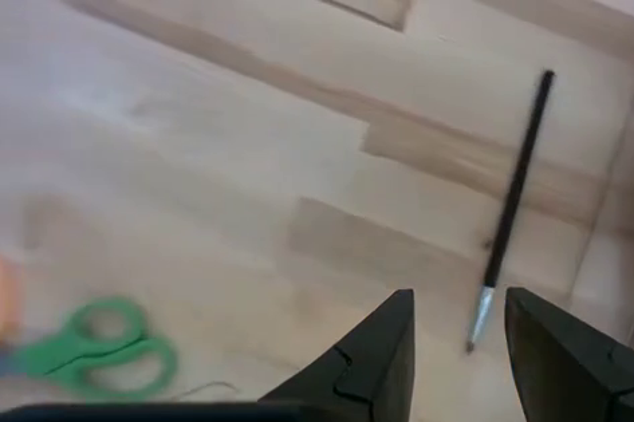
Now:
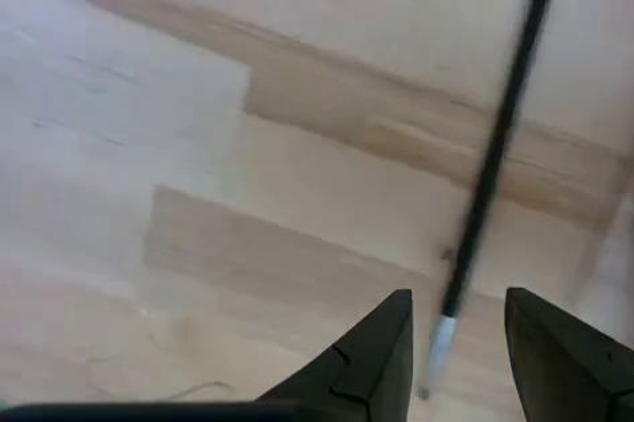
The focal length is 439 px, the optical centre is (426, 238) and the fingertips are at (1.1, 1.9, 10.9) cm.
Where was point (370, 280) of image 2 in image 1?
[432, 262]
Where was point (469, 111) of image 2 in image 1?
[502, 152]
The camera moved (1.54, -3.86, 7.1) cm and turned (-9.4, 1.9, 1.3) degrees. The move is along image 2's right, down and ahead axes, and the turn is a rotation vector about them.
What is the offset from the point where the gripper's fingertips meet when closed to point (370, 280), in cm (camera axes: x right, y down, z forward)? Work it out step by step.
Same point in image 1: (432, 262)
Lens distortion: small
With the camera's turn undone = (432, 262) rotated by (9.4, -1.9, -1.3) degrees = (417, 190)
Parallax in y = 190 - 280 = -90 px
Pixels from centre = 190 - 238 = -48 px
Depth = (focal length * move down - pixels from centre * move ahead) / parallax = (439 * (-3.86) - (-48) * 7.1) / (-90) = (-1694.54 - (-340.8)) / (-90) = -1353.74 / (-90) = 15.0 cm
Right of the camera = (x - centre x) * depth / focal length = (370 - 426) * 15.0 / 439 = -1.9 cm
Down from the camera = (y - centre y) * depth / focal length = (280 - 238) * 15.0 / 439 = 1.4 cm
Offset = (right, down, depth) - fingertips = (-1.9, 1.4, 15.0) - (1.1, 1.9, 10.9) = (-3.0, -0.5, 4.1) cm
Between the fingers? no
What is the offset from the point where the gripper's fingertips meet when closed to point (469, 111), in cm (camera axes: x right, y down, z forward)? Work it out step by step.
Same point in image 1: (502, 152)
Lens distortion: small
With the camera's turn undone = (502, 152) rotated by (9.4, -1.9, -1.3) degrees = (487, 73)
Parallax in y = 73 - 111 = -38 px
Pixels from centre = 73 - 238 = -165 px
Depth = (focal length * move down - pixels from centre * move ahead) / parallax = (439 * (-3.86) - (-165) * 7.1) / (-38) = (-1694.54 - (-1171.5)) / (-38) = -523.04 / (-38) = 13.8 cm
Right of the camera = (x - centre x) * depth / focal length = (469 - 426) * 13.8 / 439 = 1.4 cm
Down from the camera = (y - centre y) * depth / focal length = (111 - 238) * 13.8 / 439 = -4.0 cm
Offset = (right, down, depth) - fingertips = (1.4, -4.0, 13.8) - (1.1, 1.9, 10.9) = (0.3, -5.9, 2.9) cm
Between the fingers? no
